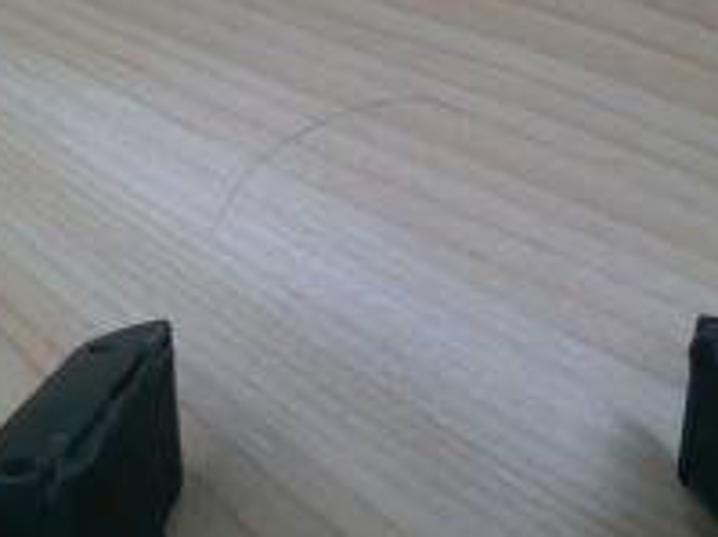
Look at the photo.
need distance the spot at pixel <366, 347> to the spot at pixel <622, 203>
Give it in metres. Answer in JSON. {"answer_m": 0.051}
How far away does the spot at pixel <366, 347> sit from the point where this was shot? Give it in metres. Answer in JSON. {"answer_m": 0.117}
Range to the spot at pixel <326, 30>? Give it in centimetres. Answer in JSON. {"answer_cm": 15.4}
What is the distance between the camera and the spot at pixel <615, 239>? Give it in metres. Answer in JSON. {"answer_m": 0.127}
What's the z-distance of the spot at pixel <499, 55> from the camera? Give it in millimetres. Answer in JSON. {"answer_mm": 150}
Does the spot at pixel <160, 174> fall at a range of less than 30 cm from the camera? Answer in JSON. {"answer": true}
